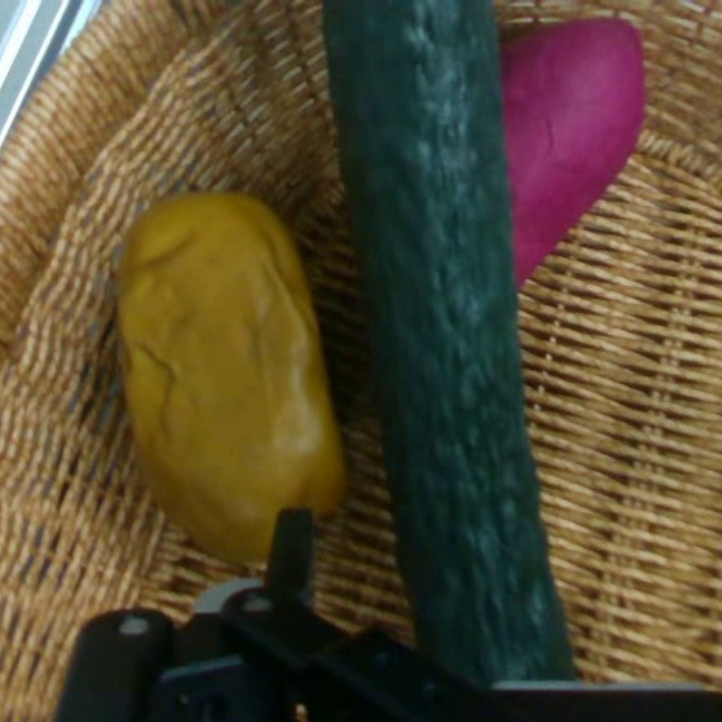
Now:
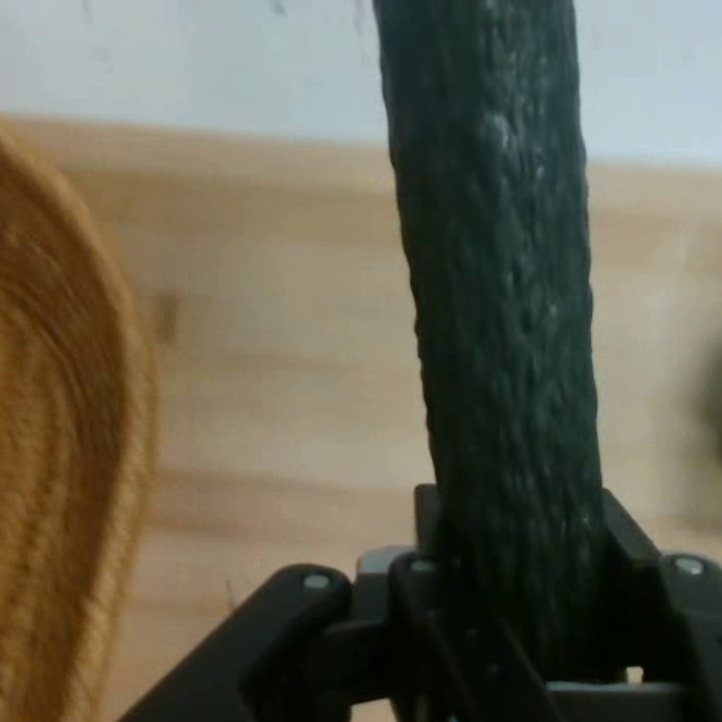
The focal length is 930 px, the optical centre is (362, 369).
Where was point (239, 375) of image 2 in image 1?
out of view
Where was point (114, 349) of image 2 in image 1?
out of view
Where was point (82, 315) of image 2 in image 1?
out of view
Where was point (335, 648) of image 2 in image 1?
moved
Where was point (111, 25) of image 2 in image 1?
out of view
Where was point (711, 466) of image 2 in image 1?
out of view
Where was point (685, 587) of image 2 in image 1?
on the gripper
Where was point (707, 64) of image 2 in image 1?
out of view
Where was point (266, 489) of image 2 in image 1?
out of view
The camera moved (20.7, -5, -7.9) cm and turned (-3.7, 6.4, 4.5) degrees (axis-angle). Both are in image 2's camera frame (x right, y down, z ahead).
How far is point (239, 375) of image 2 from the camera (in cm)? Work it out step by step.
Match in image 1: out of view, so can't triangulate
Depth ≈ 34.6 cm
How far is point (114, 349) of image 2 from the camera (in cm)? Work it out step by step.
Match in image 1: out of view, so can't triangulate
Depth ≈ 31.3 cm
